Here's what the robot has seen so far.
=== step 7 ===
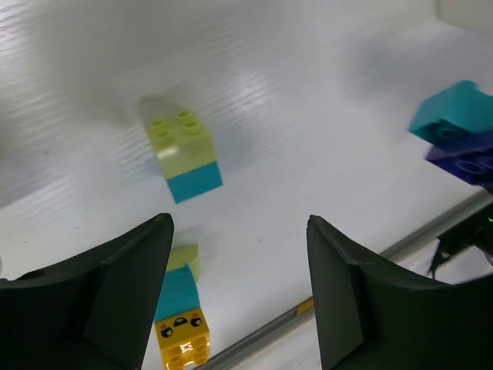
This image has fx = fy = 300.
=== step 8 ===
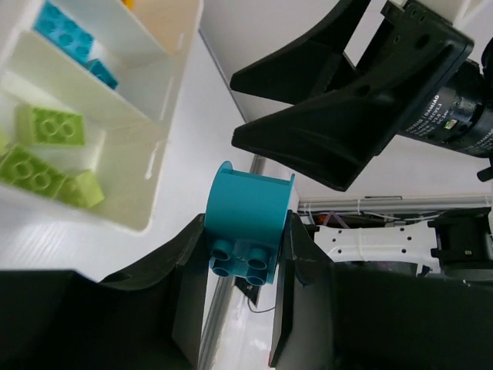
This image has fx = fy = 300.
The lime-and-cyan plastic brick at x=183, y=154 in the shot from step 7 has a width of 3.1cm.
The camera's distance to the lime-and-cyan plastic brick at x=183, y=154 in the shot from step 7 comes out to 16.5cm.
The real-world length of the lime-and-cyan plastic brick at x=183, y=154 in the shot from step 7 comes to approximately 5.8cm.
